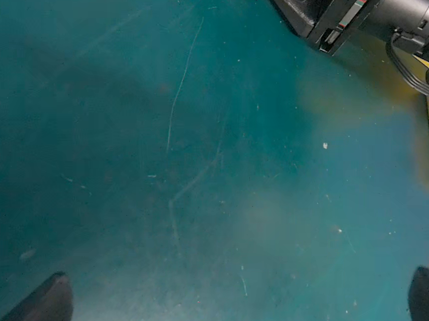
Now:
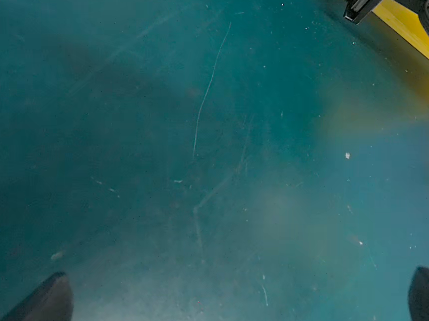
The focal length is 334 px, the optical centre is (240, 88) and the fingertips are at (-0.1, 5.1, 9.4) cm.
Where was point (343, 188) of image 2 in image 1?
[321, 178]
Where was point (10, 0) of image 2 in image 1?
out of view
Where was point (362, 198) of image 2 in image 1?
[340, 187]
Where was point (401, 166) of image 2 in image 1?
[379, 154]
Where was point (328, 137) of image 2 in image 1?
[305, 129]
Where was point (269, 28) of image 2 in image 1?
[243, 22]
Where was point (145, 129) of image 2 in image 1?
[116, 125]
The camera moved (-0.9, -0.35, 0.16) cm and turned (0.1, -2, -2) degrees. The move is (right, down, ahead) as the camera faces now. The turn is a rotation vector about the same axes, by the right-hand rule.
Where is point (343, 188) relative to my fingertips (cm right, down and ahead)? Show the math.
Match in image 1: (321, 178)
Lens distortion: small
Without the rotation = (321, 178) rotated by (-0.1, 2, 2) degrees = (330, 182)
Shift in x = 330 - 343 = -13 px
Pixels from centre = 330 - 240 = 90 px
Depth = (focal length * move right - pixels from centre * move ahead) / shift = (334 * (-0.9) - 90 * 0.16) / (-13) = (-300.6 - 14.4) / (-13) = -315 / (-13) = 24.2 cm
Right of the camera: about 7.5 cm
Down from the camera: about 6.7 cm
From the fingertips = (right, down, depth) - fingertips = (7.5, 6.7, 24.2) - (-0.1, 5.1, 9.4) = (7.6, 1.6, 14.8) cm
Between the fingers? no
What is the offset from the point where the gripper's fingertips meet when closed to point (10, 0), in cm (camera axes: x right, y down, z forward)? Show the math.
Match in image 1: out of view, so can't triangulate
Estimated depth: about 14.5 cm
Right of the camera: about -10.0 cm
Down from the camera: about -3.6 cm
From the fingertips = (right, down, depth) - fingertips = (-10.0, -3.6, 14.5) - (-0.1, 5.1, 9.4) = (-9.9, -8.7, 5.1) cm
Between the fingers? no
